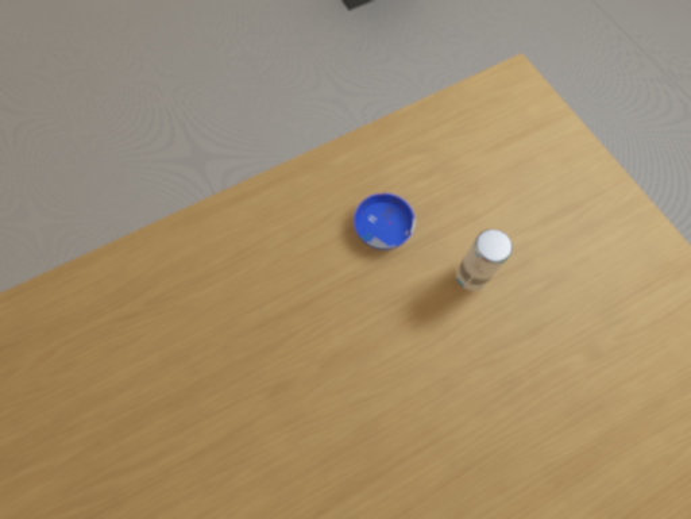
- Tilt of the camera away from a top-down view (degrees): 21°
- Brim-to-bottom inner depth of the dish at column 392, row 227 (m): 0.021 meters
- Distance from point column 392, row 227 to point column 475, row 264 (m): 0.179 meters
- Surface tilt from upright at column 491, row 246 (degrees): 90°
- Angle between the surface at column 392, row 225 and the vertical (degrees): 90°
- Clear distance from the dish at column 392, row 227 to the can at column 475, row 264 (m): 0.092 meters
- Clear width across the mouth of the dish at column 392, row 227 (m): 0.098 meters
